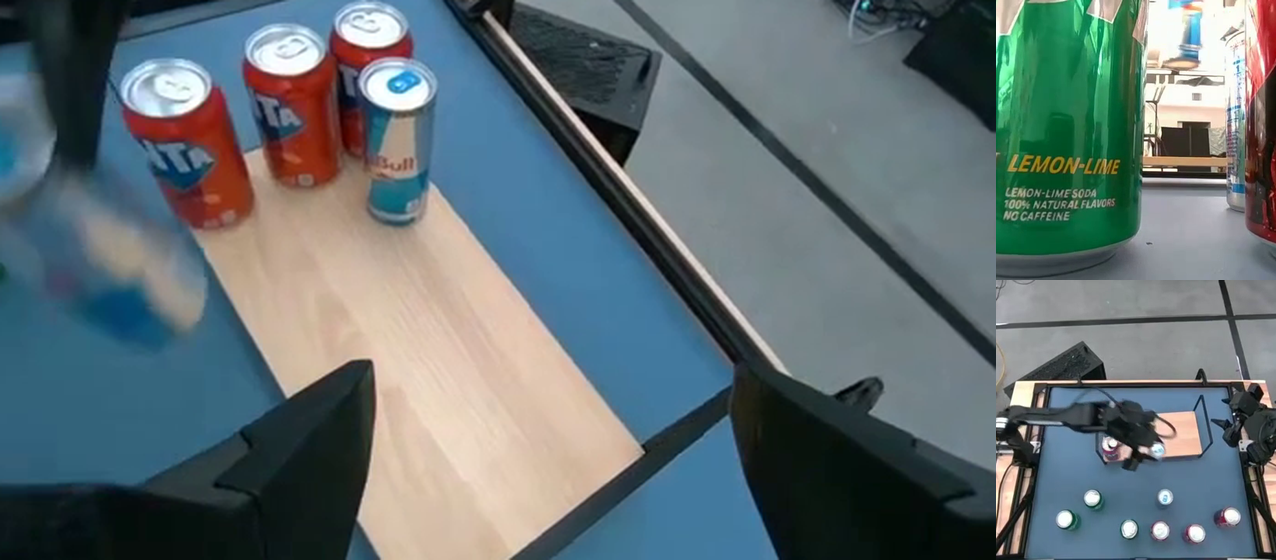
For the fingertips to be even with the shelf board at 459,412, the arm must advance 0.28 meters.
The lateral offset of the shelf board at 459,412 from the gripper fingertips is 0.04 meters to the left.
Viewed through the wrist-mounted camera, the shelf board at 459,412 is displaced vertically from the gripper's boresight by 0.18 meters down.
